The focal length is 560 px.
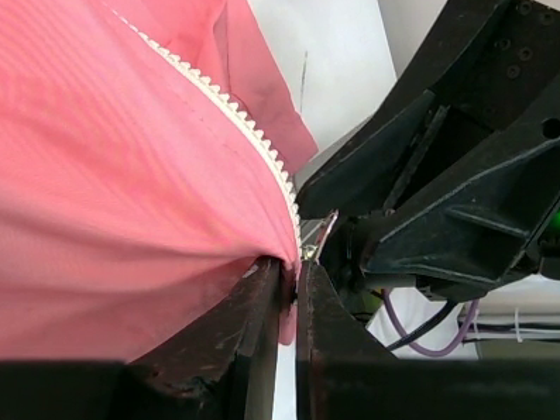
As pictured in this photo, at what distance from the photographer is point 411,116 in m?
0.20

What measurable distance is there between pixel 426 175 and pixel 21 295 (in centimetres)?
14.0

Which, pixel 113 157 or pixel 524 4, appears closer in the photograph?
pixel 113 157

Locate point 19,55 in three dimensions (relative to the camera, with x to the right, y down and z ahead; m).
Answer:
(-0.066, -0.039, 0.143)

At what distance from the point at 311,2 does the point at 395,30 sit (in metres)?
0.22

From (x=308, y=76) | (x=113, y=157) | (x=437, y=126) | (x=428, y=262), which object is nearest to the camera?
(x=113, y=157)

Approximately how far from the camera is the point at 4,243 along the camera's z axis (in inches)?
5.59

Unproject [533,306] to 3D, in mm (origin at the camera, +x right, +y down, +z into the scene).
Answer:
(338, 128, 716)

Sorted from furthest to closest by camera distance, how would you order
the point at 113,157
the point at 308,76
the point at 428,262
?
the point at 308,76 → the point at 428,262 → the point at 113,157

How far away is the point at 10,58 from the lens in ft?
0.47

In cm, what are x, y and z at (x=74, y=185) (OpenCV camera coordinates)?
(-5.1, -0.6, 14.0)

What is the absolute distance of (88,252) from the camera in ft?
0.47

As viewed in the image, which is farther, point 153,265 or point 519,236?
point 519,236

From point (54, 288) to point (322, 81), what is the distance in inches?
15.37

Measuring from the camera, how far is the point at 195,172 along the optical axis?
13.9 centimetres

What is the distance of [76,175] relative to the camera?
0.14 m

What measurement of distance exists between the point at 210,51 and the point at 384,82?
14.57 inches

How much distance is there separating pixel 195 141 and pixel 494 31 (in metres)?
0.13

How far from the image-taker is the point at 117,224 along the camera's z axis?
0.14m

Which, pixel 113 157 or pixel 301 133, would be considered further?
pixel 301 133

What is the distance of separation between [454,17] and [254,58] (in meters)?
0.17

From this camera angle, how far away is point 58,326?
149 millimetres

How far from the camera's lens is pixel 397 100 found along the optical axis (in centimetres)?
19.8
